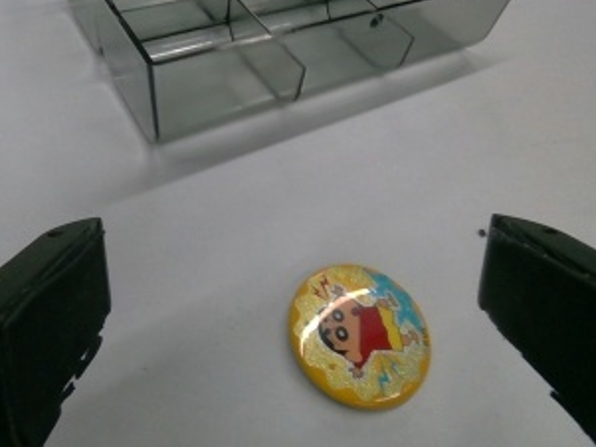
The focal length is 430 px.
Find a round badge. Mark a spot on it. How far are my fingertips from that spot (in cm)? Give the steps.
Where the fingertips would meet: at (286, 238), depth: about 11.4 cm
Round badge: at (359, 329), depth: about 13.0 cm
Ahead = object depth - fingertip depth = 13.0 - 11.4 = 1.6 cm
Right of the fingertips: about 2.3 cm
Down from the fingertips: about 2.9 cm
Distance = sqrt(ahead^2 + right^2 + down^2) = sqrt(1.6^2 + 2.3^2 + 2.9^2) = 4.0 cm
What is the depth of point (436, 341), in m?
0.135
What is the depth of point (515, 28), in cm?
25.5
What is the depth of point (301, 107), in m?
0.193
